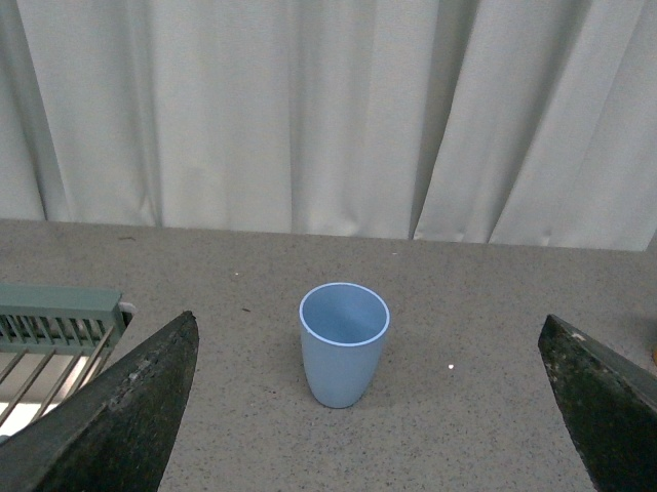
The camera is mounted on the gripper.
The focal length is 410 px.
A ruler laid along the blue cup would read about 11.9 cm.
The span of the blue cup from edge to edge is 7.0 cm.
Comparing the blue cup and the pale green slatted rack, the more distant object is the pale green slatted rack.
